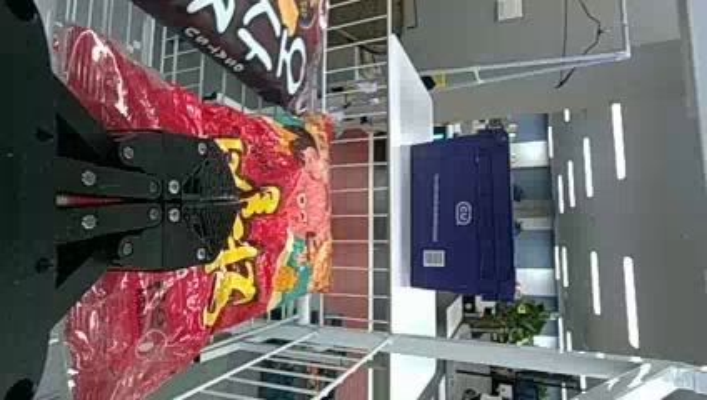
(1) i need the depth for the point at x=587, y=100
[feet] Just the number.
Solution: 7.3
(2) Say the depth of the point at x=502, y=155. [feet] Just the number.
Solution: 3.7
(3) Tell me the distance from the viewpoint to the point at x=419, y=32. [feet] Just the number.
Solution: 7.2
(4) What is the depth value of the point at x=472, y=164? [feet] Just the number.
Solution: 3.8
(5) Give the 3D distance separating the point at x=502, y=155 and the point at x=419, y=32. [feet] Just the number.
Solution: 4.6
